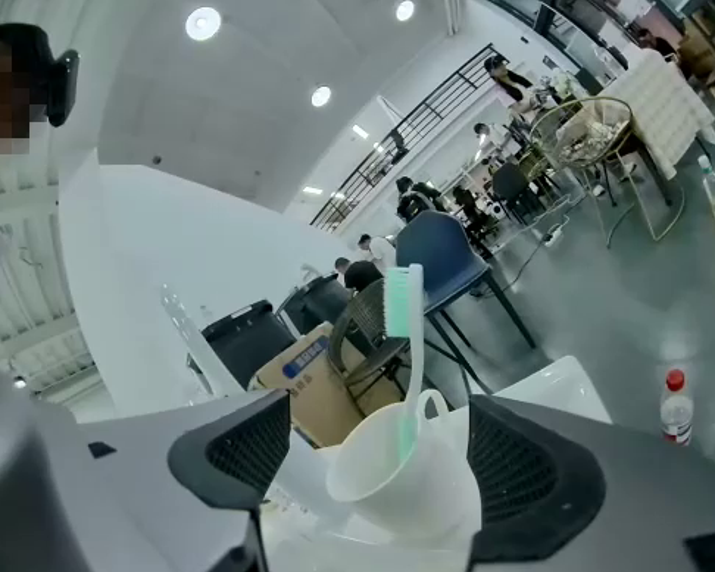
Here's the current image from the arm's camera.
The spot at pixel (553, 380) and the spot at pixel (442, 166): which of them is farther from the lens?
=> The spot at pixel (442, 166)
Looking at this photo, would you say the spot at pixel (315, 243) is nearer to the camera than the spot at pixel (222, 146)? Reply YES or NO.
=> YES
The spot at pixel (302, 108) — depth?
=> Approx. 4.82 m
How much distance separates the camera from the spot at pixel (372, 321)?
=> Approx. 1.15 m
What's the z-distance of the spot at pixel (297, 293) from the camera?
=> Approx. 1.75 m
Now find how far the spot at pixel (553, 380) is from the spot at pixel (315, 243).
=> Approx. 3.83 m
